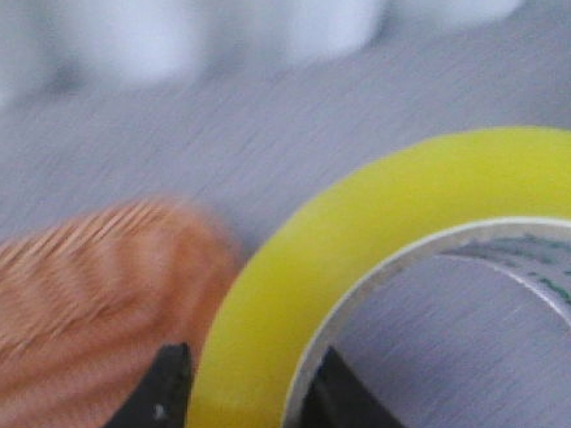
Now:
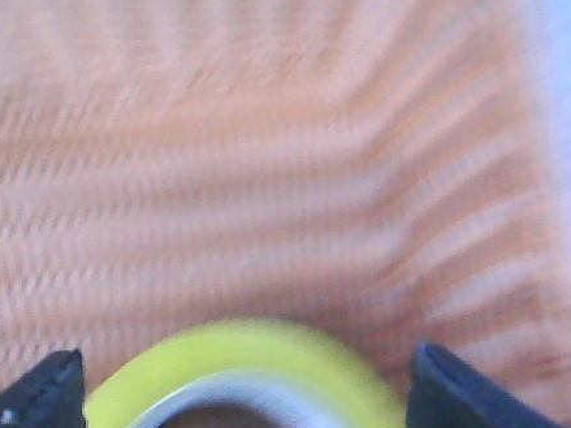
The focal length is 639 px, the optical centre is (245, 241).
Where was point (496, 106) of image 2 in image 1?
hidden
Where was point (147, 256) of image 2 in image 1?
out of view
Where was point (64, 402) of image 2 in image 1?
on the gripper
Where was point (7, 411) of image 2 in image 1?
on the gripper
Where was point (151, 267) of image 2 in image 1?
out of view
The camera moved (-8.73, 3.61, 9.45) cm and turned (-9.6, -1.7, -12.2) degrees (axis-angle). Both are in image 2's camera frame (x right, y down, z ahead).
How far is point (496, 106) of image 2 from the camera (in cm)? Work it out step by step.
In image 1: hidden, so can't triangulate
Depth ≈ 22.4 cm
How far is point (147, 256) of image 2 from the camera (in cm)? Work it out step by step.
In image 1: out of view, so can't triangulate
Depth ≈ 23.7 cm
